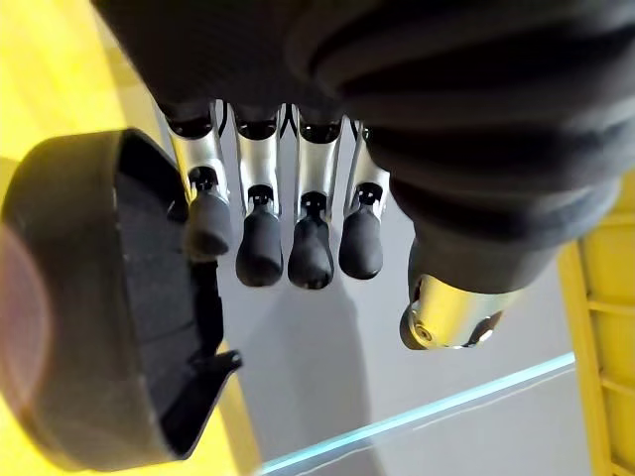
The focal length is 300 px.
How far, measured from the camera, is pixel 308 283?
13.4cm

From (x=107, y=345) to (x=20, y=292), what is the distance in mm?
31

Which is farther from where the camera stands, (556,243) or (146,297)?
(146,297)

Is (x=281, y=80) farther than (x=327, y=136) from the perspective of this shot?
No

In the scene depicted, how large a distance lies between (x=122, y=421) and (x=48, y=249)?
0.064m

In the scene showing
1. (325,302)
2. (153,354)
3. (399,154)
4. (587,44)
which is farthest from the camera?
(325,302)

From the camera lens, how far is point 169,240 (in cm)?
18.5

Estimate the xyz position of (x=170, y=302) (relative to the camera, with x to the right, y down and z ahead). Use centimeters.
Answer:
(-9.1, 3.2, 17.7)

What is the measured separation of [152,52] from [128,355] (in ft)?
0.303

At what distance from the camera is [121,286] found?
0.342ft

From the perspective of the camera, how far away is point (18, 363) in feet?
0.299

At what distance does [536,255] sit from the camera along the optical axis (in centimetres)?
6.9

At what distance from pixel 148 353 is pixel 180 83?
13.8cm

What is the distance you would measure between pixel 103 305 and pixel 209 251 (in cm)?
3.9

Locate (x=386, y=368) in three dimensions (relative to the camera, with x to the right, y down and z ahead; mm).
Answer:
(148, 286, 713)

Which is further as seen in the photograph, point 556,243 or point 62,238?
point 62,238

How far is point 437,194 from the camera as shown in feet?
0.219

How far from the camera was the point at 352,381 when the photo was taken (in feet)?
2.325

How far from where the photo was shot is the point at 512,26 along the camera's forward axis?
45mm

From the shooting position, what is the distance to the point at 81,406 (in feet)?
0.321

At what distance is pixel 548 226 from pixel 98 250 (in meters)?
0.131

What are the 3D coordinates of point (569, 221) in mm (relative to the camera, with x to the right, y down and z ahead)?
(50, -6, 61)

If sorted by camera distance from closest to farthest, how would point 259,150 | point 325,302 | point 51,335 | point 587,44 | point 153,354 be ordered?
point 587,44 → point 51,335 → point 259,150 → point 153,354 → point 325,302
